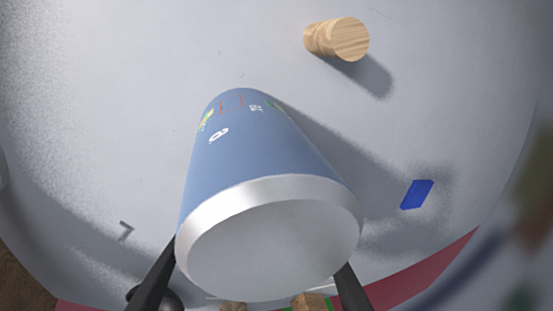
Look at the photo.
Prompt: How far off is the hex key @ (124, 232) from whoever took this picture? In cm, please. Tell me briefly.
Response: Roughly 18.4 cm from the viewpoint.

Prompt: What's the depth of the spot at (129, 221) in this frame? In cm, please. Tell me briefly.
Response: 18.4 cm from the camera.

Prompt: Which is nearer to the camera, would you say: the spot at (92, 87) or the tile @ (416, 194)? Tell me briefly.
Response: Closer: the spot at (92, 87)

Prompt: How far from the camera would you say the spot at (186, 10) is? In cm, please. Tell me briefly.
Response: Approximately 11.6 cm.

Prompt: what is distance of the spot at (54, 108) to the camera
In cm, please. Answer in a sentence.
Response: The camera is 11.2 cm from the spot at (54, 108).

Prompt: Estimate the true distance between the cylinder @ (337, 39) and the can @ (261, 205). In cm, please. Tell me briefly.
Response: About 10.3 cm, straight-line.

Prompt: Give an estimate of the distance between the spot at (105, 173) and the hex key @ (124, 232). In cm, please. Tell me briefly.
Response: About 7.5 cm apart.

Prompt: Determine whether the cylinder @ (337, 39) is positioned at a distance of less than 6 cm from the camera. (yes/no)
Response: No

